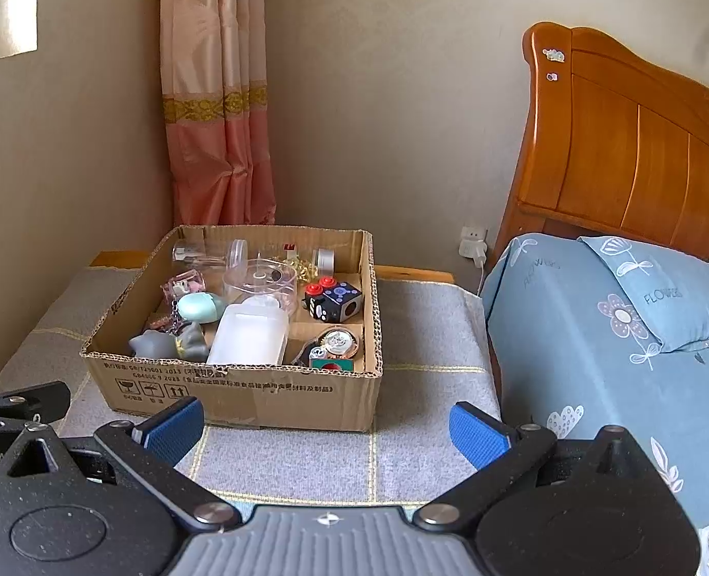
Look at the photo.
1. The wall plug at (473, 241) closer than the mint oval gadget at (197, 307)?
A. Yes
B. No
B
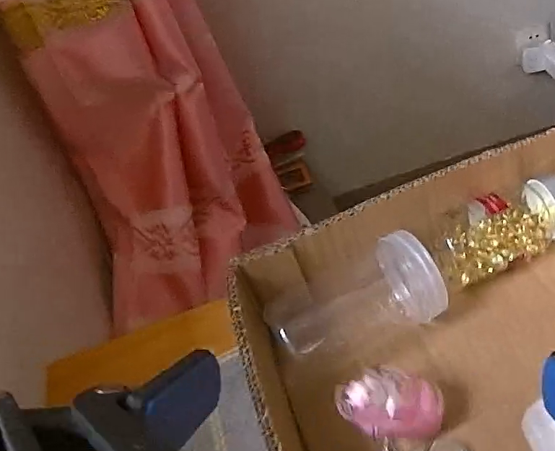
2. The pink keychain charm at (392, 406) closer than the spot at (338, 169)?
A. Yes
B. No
A
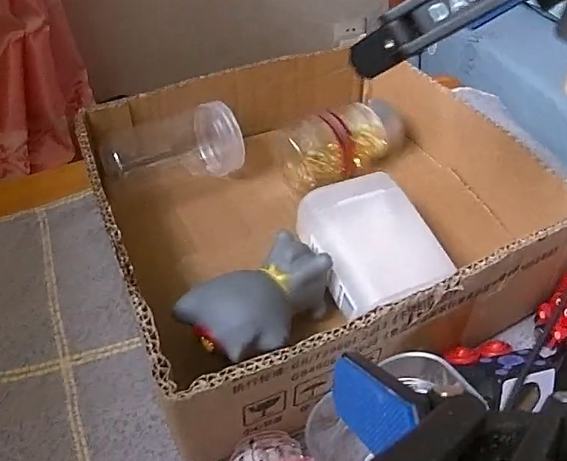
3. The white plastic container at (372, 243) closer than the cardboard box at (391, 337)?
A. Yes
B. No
B
